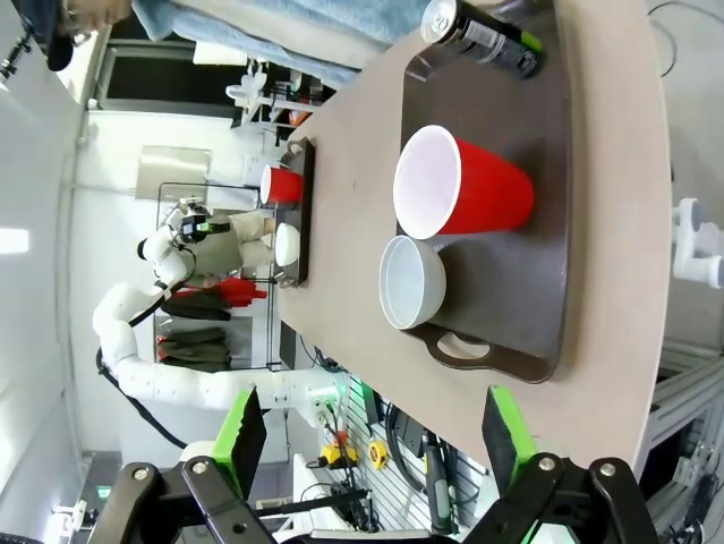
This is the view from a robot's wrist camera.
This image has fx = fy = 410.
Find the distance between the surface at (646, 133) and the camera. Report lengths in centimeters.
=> Maybe 25.7 cm.
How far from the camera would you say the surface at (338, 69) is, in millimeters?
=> 821 mm from the camera.
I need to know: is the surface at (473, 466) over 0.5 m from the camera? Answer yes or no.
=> Yes
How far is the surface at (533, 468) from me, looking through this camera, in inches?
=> It's roughly 3.5 in from the lens.
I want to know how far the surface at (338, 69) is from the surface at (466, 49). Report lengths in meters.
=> They're about 0.568 m apart.
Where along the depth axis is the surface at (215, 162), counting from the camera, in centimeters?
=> I'd say 439.7 cm.
